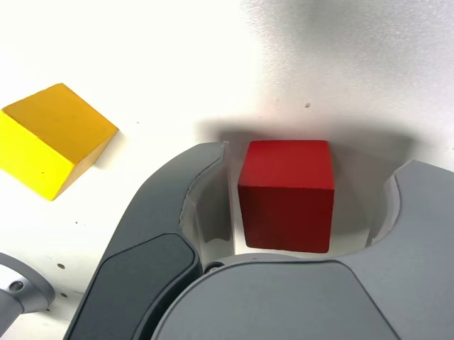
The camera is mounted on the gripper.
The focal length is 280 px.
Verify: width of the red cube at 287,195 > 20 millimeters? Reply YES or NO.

YES

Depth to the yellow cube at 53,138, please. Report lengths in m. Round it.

0.13 meters

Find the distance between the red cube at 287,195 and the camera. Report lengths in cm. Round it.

12 centimeters

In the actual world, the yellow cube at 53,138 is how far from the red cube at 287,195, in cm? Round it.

11 centimeters

